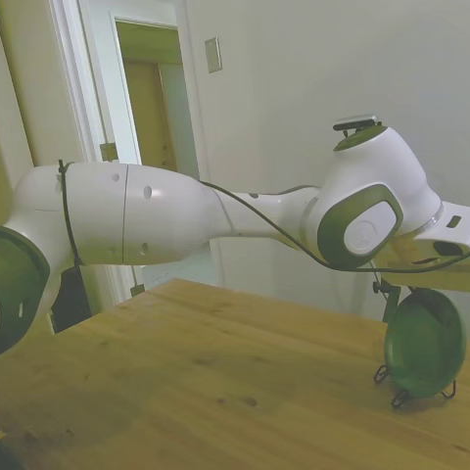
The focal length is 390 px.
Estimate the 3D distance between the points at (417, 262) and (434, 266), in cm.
2.8
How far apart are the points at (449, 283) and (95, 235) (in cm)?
45.3
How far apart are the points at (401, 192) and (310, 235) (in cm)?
11.8
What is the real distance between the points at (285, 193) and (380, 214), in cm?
16.3
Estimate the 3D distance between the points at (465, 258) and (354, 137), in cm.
19.2
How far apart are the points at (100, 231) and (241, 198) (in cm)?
21.4
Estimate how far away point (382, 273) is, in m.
0.614
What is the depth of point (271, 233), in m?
0.549
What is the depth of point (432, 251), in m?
0.473
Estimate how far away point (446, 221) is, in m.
0.471
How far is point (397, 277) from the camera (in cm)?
59.4
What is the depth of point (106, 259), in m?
0.394
